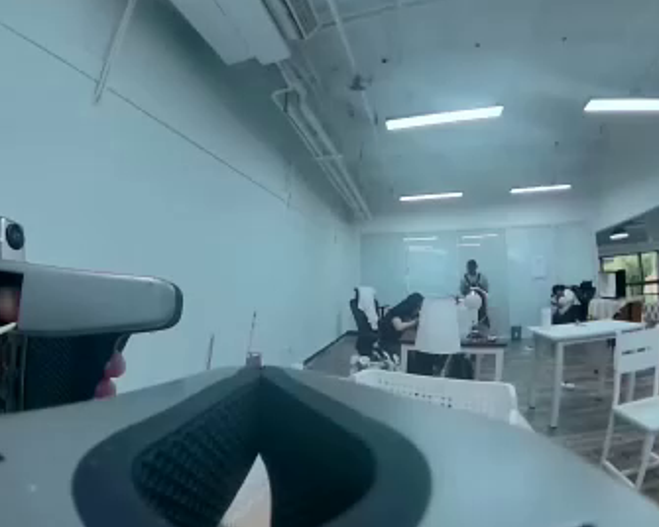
In the actual world, the surface at x=142, y=177 is how far from the basket @ x=445, y=398 in centimeters? Roughly is fine. Don't use digits. One hundred seventy centimetres
depth of the basket @ x=445, y=398
Report lengths in centimeters. Roughly is fine. Don't use digits. Sixty-nine centimetres
I need to know: is the surface at x=56, y=0 over 40 centimetres from the camera? Yes
